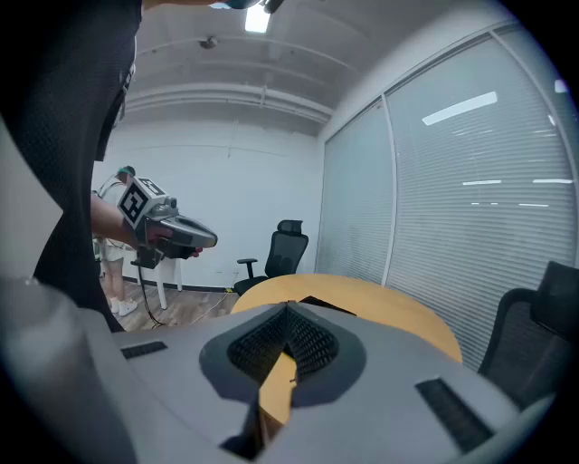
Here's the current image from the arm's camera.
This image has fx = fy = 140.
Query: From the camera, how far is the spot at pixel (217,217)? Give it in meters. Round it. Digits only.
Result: 1.7
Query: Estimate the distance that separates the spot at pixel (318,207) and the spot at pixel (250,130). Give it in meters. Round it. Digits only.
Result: 1.5
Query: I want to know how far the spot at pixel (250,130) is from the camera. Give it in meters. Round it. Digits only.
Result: 1.7
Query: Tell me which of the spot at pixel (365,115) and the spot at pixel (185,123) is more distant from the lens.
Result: spot at pixel (185,123)
